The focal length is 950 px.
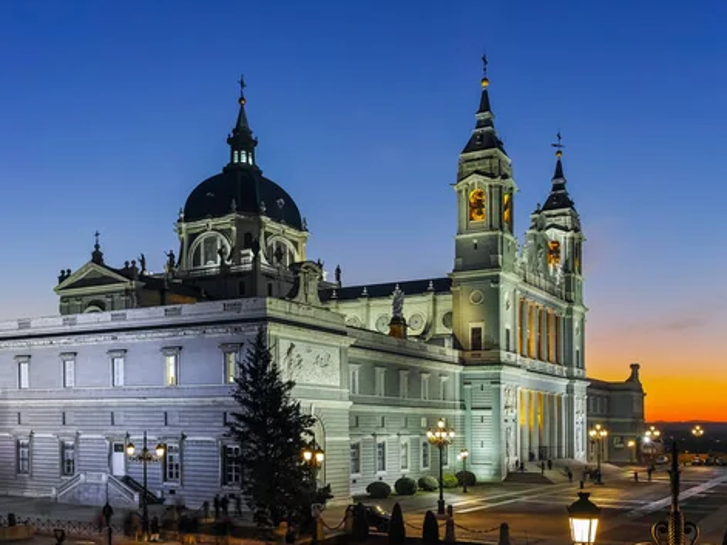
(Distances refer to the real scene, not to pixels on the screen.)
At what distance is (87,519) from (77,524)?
2.66 m

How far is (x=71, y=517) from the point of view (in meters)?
48.3

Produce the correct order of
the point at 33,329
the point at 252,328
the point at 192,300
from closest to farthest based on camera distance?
the point at 252,328 → the point at 33,329 → the point at 192,300

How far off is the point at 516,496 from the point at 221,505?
84.1 ft

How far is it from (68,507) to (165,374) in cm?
907

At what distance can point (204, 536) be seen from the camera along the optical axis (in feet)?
132

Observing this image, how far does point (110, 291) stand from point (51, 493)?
19.6m

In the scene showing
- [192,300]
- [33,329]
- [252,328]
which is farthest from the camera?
[192,300]

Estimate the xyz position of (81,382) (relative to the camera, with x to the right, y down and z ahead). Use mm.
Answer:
(-17051, 6628, 57973)

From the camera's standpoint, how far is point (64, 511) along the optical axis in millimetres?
51345

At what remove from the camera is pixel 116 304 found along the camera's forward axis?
7307cm

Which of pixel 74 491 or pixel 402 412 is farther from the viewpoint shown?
pixel 402 412

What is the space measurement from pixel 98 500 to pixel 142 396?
20.6 ft

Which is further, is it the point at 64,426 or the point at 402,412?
the point at 402,412

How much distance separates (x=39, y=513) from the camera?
1992 inches

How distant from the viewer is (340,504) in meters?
56.0

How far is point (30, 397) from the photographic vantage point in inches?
2373

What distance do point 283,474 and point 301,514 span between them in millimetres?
2348

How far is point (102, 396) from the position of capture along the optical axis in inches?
2234

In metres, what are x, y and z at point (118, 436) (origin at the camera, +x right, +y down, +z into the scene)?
(-14.29, 9.54, 55.84)

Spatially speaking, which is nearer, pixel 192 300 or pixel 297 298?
pixel 297 298

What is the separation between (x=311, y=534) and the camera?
38.9 metres

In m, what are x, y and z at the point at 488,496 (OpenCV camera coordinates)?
(8.62, 15.43, 65.32)
